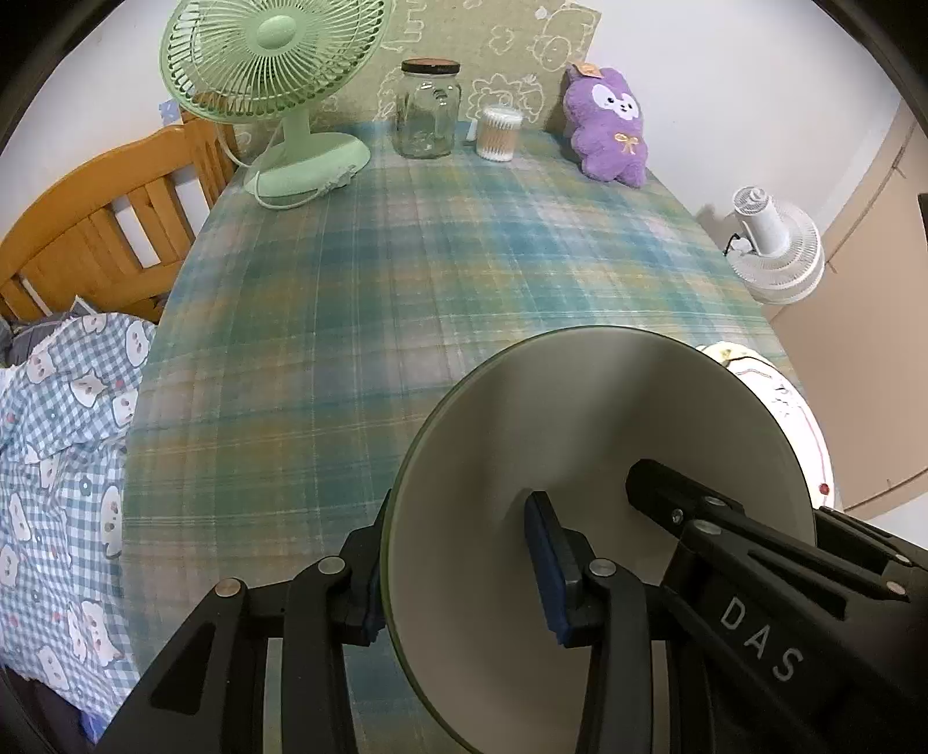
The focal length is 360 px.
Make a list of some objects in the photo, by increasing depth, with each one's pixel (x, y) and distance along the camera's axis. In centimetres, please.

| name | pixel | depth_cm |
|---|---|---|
| blue checkered cloth | [297, 358] | 23.0 |
| purple plush toy | [604, 111] | 35.7 |
| cotton swab container | [499, 127] | 35.7 |

